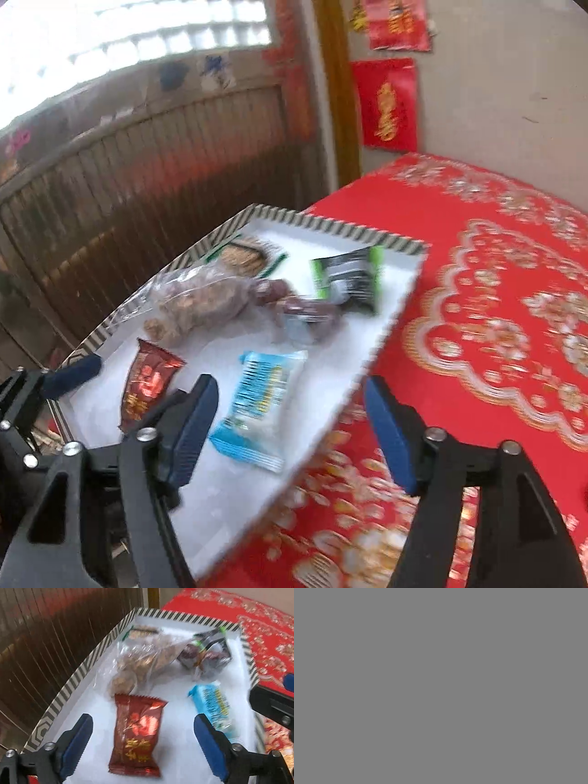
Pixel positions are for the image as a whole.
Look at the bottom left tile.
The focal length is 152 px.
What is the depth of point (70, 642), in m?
0.396
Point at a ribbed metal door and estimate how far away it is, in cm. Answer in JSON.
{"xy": [33, 624], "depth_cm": 26.9}
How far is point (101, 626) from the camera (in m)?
0.501
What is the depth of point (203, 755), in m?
0.129
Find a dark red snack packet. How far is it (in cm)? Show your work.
Position in the image: (137, 735)
Edges: (113, 733), (158, 737)
Apparent size = √((158 - 113)² + (737 - 733)²) = 45 px
Real size ≈ 3.9 cm
Distance from the camera = focal length · real size / apparent size = 152 · 3.9 / 45 = 13.2 cm
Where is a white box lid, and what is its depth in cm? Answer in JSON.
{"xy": [85, 666], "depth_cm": 18.9}
